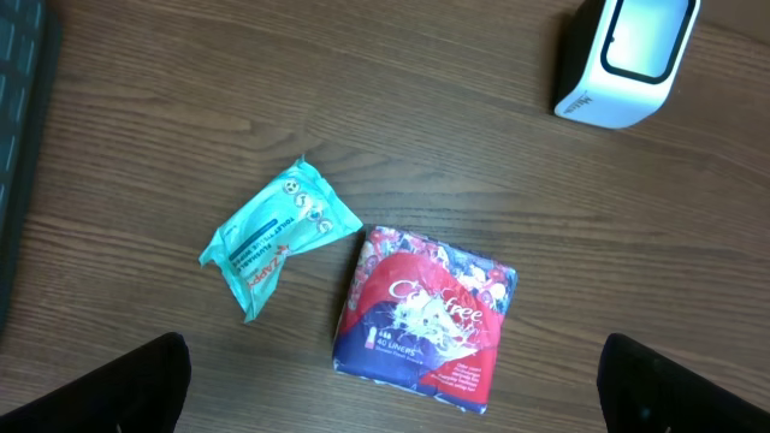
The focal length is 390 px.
Prompt: Tell me how far into the scene the teal packet sits, measured from the camera.
[A] 33cm [B] 19cm
Response: A

Prompt: Please say if the teal packet is on the left or right of the tool.
[A] right [B] left
Response: B

